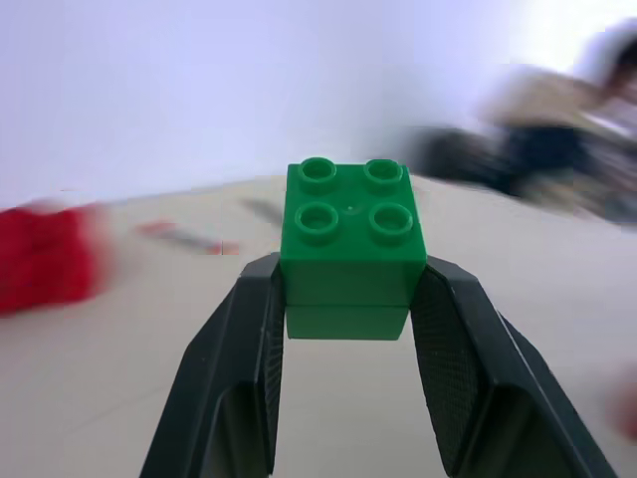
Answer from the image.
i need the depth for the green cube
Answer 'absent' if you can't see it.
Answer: 8.7 centimeters.
